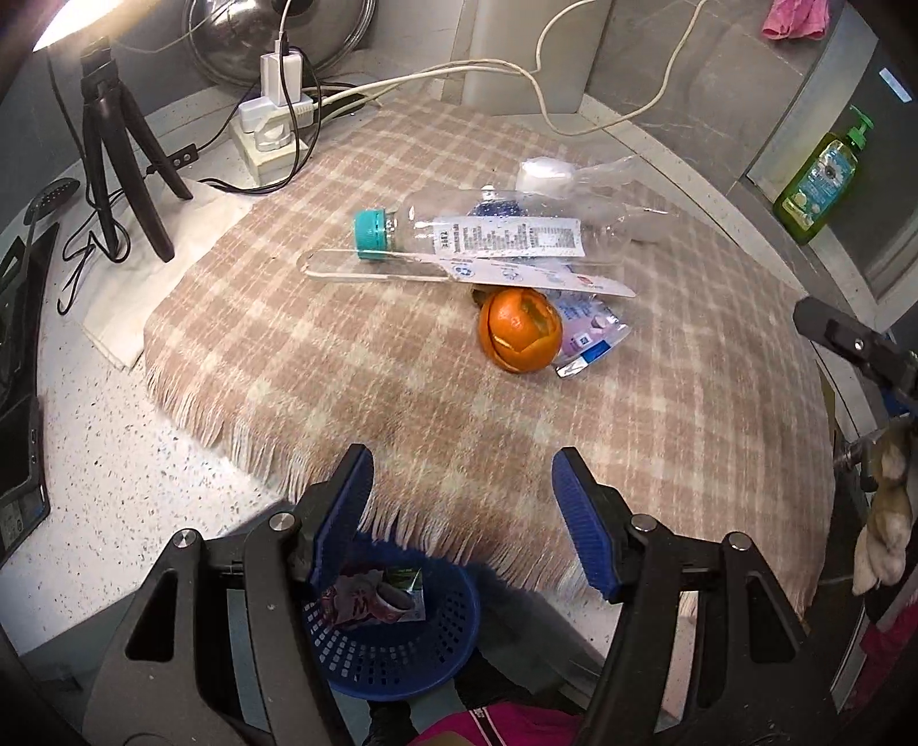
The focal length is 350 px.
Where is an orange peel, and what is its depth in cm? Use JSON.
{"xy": [520, 330], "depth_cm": 18.5}
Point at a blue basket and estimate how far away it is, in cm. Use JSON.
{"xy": [402, 655], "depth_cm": 40.1}
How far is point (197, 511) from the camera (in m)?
0.143
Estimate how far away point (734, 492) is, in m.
0.184
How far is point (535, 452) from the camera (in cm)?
19.0
